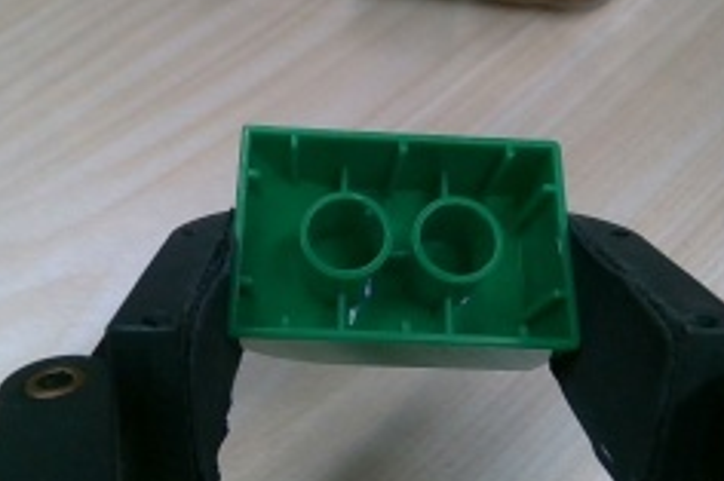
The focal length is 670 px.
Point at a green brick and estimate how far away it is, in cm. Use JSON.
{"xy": [406, 249], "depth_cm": 9.6}
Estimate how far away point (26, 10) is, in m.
0.19
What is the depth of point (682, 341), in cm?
7.0
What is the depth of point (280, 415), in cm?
14.9
